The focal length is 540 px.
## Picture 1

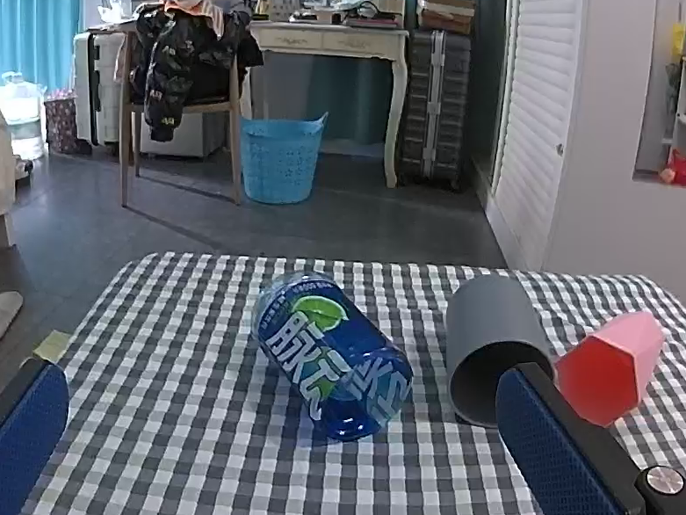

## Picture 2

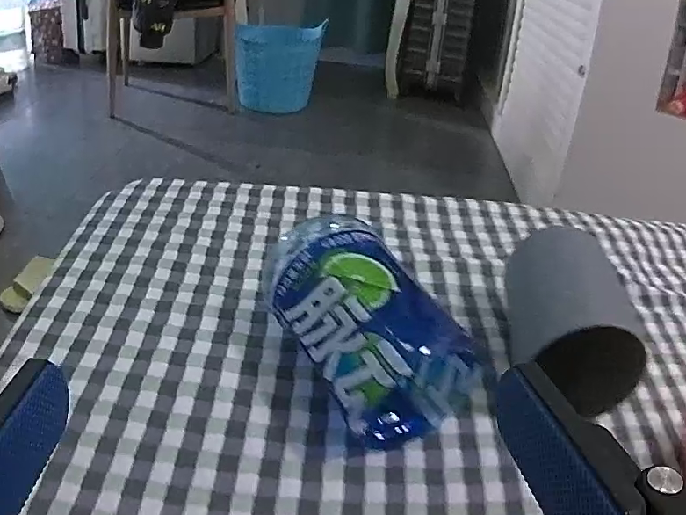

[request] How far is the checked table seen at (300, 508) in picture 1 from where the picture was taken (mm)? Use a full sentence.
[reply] From where the picture was taken, the checked table seen at (300, 508) in picture 1 is about 259 millimeters away.
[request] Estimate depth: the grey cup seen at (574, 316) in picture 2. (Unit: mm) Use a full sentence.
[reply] In camera coordinates, the grey cup seen at (574, 316) in picture 2 has a depth of 224 millimeters.
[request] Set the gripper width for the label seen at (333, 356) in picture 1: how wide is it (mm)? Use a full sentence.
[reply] To grasp the label seen at (333, 356) in picture 1, the gripper must open about 59 millimeters.
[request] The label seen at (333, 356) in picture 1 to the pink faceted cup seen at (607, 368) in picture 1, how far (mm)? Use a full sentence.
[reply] The label seen at (333, 356) in picture 1 and the pink faceted cup seen at (607, 368) in picture 1 sit about 188 millimeters from each other.
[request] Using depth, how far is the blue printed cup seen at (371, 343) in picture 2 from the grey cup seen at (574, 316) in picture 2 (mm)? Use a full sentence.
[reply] The distance from the blue printed cup seen at (371, 343) in picture 2 to the grey cup seen at (574, 316) in picture 2 is 101 millimeters.
